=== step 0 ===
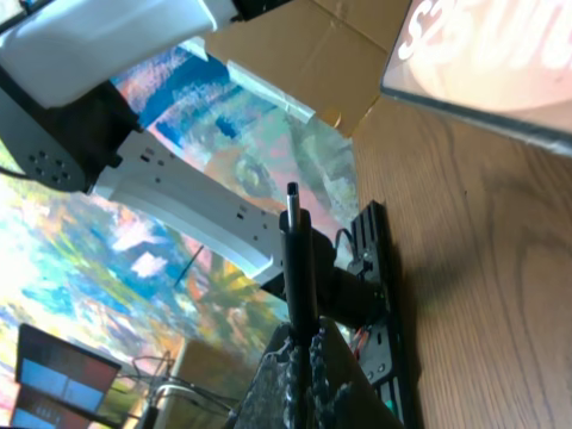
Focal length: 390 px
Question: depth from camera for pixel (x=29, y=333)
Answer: Roughly 1.298 metres.

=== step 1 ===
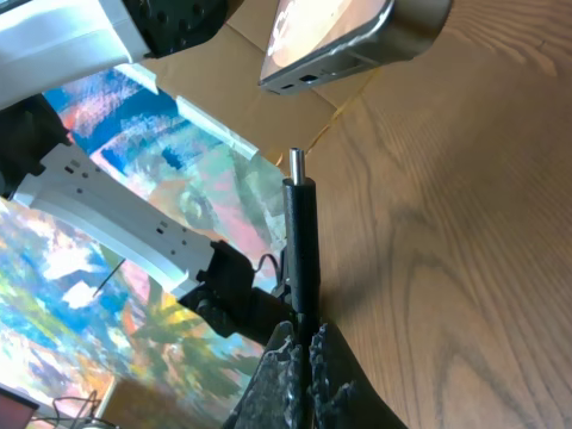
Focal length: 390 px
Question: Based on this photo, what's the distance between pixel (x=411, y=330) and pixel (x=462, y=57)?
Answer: Roughly 0.425 metres.

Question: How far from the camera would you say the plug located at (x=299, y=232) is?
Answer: Roughly 0.094 metres.

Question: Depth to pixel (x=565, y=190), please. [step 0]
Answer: Roughly 0.337 metres.

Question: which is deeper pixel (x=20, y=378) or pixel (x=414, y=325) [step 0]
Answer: Pixel (x=20, y=378).

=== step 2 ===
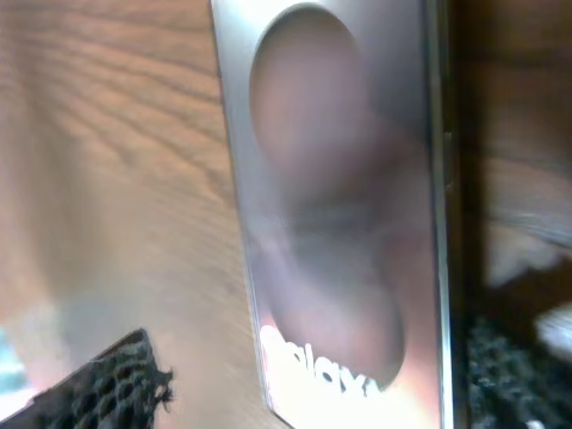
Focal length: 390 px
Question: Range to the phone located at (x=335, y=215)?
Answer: Roughly 0.097 metres.

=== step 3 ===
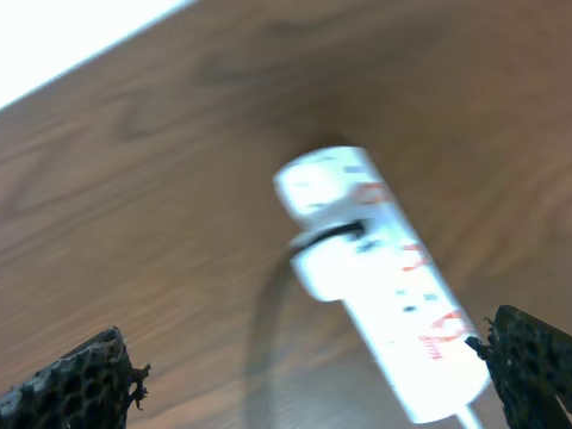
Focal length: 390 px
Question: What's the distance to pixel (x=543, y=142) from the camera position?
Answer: Roughly 0.298 metres.

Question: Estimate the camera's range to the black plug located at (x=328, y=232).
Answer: Roughly 0.266 metres.

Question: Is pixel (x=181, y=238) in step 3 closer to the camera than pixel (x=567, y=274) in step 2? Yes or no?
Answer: No.

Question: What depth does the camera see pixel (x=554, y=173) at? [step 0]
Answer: Roughly 0.356 metres.

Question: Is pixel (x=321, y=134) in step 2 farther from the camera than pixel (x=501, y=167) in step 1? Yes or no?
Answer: No.

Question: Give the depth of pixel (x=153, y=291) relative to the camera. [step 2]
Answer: Roughly 0.219 metres.

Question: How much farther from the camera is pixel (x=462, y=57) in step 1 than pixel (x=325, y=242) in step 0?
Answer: 0.117 metres.

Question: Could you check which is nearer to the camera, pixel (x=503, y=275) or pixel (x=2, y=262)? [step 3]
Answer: Pixel (x=503, y=275).

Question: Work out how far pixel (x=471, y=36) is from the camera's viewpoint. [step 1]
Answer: Roughly 0.580 metres.

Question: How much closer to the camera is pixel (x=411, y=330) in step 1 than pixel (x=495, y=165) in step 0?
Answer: 0.079 metres.

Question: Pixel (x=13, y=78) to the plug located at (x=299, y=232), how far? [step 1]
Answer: Roughly 0.314 metres.

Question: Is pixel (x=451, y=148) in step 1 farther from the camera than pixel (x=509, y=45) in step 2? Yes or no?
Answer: Yes.

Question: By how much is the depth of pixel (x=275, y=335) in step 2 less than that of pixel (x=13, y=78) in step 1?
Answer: 0.171 metres.

